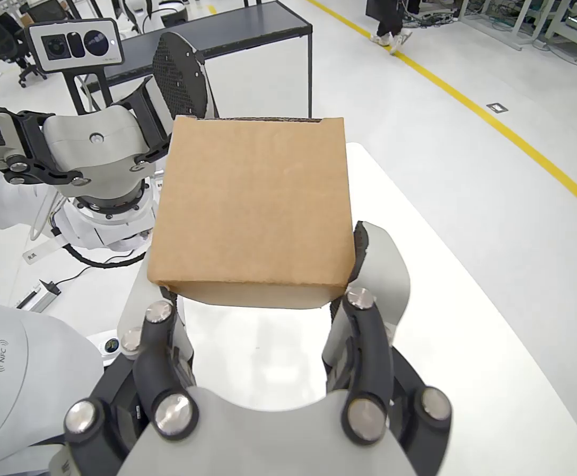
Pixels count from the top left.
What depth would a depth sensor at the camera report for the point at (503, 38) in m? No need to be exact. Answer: Its depth is about 2.7 m.
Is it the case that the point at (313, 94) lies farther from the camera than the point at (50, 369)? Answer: yep
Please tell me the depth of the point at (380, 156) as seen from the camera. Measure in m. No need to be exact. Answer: I'd say 1.8 m.
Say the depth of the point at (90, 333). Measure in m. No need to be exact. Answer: The point at (90, 333) sits about 1.3 m away.
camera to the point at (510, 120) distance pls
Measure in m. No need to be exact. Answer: That's 1.9 m.
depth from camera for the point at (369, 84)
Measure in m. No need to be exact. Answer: Somewhere near 2.4 m.
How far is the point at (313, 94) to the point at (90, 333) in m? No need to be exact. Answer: Somewhere around 2.5 m.
